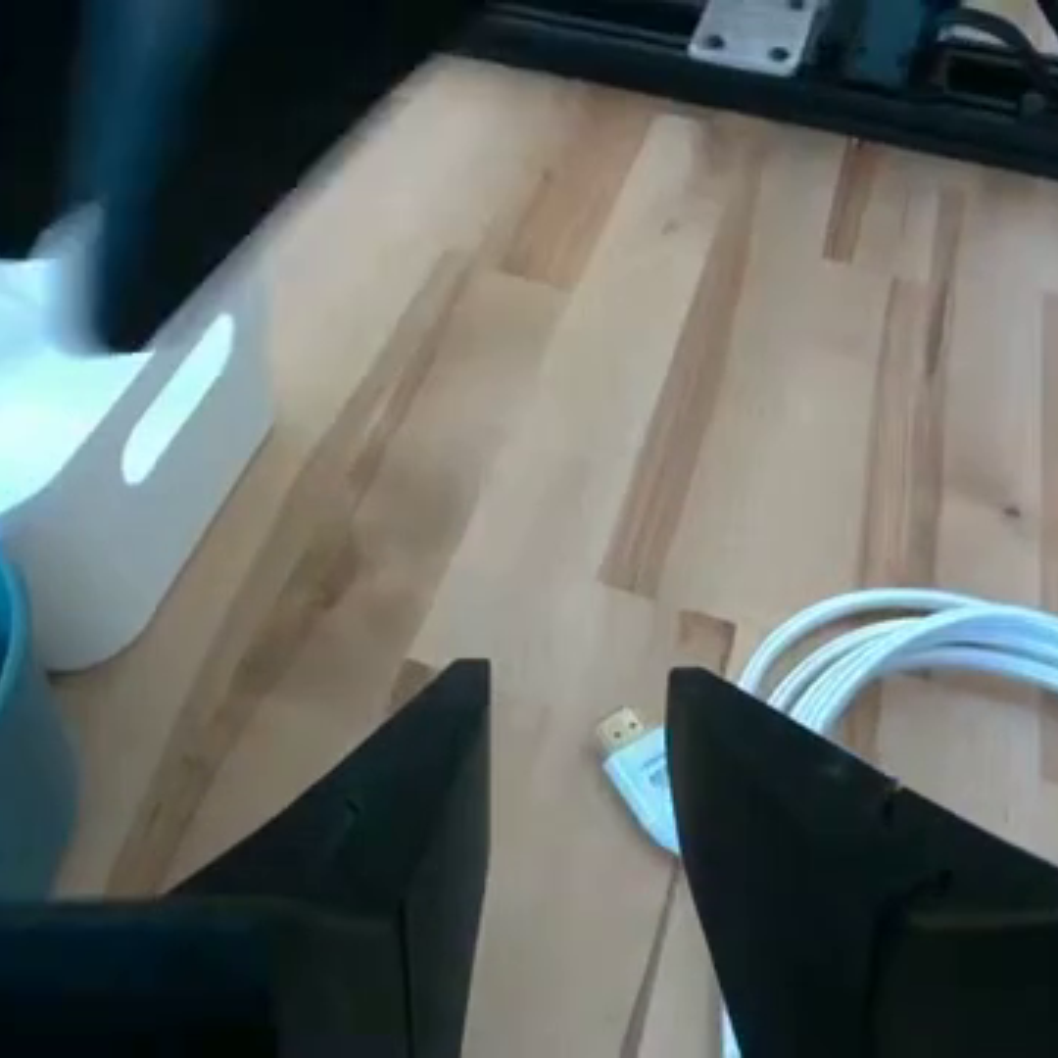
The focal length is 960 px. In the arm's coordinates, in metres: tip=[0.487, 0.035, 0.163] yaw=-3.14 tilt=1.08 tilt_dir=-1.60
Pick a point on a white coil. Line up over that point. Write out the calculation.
White coil: at (1015, 706)
Going straight down, the gripper lands at: (501, 1036)
Gap right in the image: about 0.146 m
Gap up in the image: about 0.085 m
Image right, in the arm's axes = (cos(yaw), sin(yaw)) = (cos(-3.14), sin(-3.14)) = (-1.000, -0.002)
Image up, in the arm's axes = (-sin(yaw), cos(yaw)) = (0.002, -1.000)
Move = gap right * image right + gap up * image up = 0.146 * (-1.000, -0.002) + 0.085 * (0.002, -1.000) = (-0.146, -0.085) m
Goal = tip + move = (0.487, 0.035) + (-0.146, -0.085) = (0.341, -0.050) m
Distance to move = sqrt((-0.146)^2 + (-0.085)^2) = 0.169 m
Already lined up (within 0.02 m)? 0.169 >= 0.02, so no
